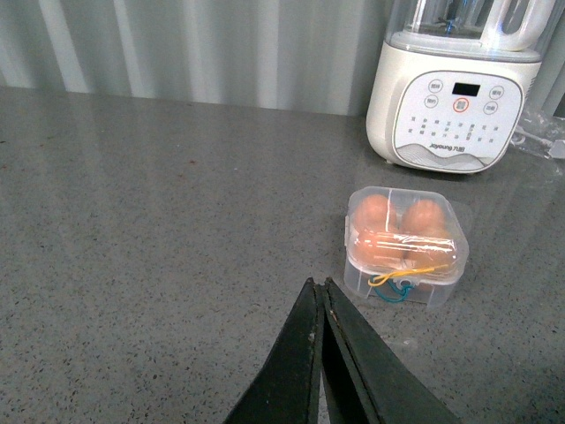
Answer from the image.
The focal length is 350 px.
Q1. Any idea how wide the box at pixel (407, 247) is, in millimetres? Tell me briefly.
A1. roughly 101 millimeters

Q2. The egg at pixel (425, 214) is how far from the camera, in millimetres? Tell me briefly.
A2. Approximately 327 millimeters.

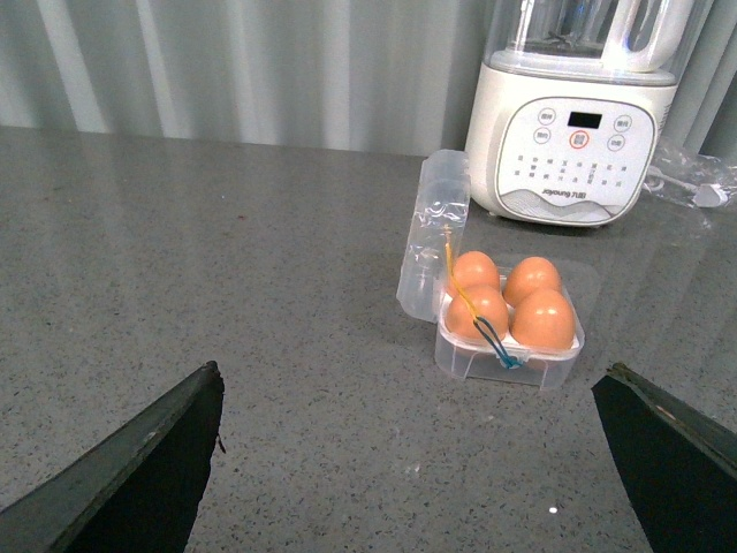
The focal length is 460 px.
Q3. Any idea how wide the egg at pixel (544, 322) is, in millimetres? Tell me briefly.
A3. roughly 40 millimeters

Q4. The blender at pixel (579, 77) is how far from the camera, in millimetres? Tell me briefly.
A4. Approximately 454 millimeters.

